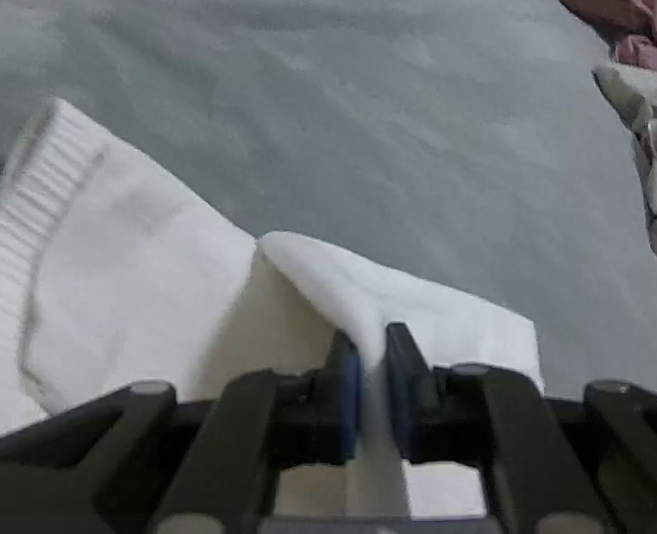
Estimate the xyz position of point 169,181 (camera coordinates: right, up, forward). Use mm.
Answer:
(-51, 26, 202)

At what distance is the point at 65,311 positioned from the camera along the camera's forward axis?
6.52 inches

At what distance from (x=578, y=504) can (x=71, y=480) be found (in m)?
0.060

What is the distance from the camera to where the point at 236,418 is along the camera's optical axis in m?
0.089

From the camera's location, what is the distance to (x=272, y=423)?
0.294 ft

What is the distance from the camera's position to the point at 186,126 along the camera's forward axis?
10.02 inches

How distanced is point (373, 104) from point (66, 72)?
0.188 metres

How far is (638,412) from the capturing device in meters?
0.082

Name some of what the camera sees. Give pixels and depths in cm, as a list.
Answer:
- white sweater [124,279]: 18.4 cm
- grey bed [236,44]: 31.1 cm

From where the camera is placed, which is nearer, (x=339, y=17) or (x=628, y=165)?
(x=339, y=17)

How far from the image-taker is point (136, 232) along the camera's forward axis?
0.623 ft

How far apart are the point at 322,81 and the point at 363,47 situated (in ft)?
0.248

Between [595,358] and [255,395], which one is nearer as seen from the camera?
[255,395]

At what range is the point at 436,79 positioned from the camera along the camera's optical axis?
44.3 centimetres

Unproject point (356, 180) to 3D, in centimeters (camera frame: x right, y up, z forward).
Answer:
(1.3, 4.1, 30.8)

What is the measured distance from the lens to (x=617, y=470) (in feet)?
0.256

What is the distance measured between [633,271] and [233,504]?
454mm

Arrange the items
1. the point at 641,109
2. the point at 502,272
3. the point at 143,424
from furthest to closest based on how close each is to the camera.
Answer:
the point at 641,109 → the point at 502,272 → the point at 143,424
